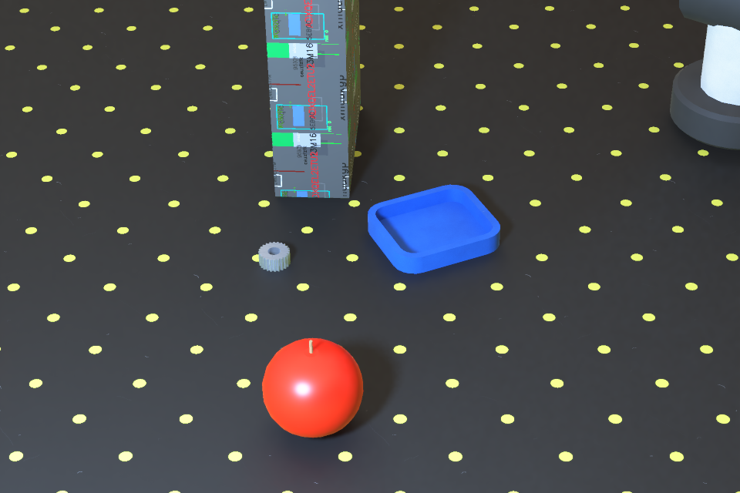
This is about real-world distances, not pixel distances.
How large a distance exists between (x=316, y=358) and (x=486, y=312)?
19.7 centimetres

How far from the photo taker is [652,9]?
1.687 m

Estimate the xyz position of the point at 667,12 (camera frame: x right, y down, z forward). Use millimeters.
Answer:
(310, -243, 1681)

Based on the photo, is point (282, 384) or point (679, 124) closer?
point (282, 384)

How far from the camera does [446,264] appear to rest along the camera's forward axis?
4.382 ft

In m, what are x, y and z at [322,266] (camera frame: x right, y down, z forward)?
(-0.039, 0.017, 1.337)

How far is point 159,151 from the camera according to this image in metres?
1.481

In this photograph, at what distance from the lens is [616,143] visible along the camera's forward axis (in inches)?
58.35

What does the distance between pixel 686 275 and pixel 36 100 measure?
0.646m

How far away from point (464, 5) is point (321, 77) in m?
0.397

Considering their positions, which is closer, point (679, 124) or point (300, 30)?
point (300, 30)

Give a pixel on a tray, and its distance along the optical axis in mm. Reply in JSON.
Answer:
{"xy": [433, 229], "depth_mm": 1373}

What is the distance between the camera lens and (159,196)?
1422 mm

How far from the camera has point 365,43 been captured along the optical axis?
1637 millimetres

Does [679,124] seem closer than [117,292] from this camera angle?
No

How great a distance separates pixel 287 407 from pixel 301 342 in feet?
0.167

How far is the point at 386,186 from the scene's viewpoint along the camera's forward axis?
143.1cm

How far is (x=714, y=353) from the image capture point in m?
1.243
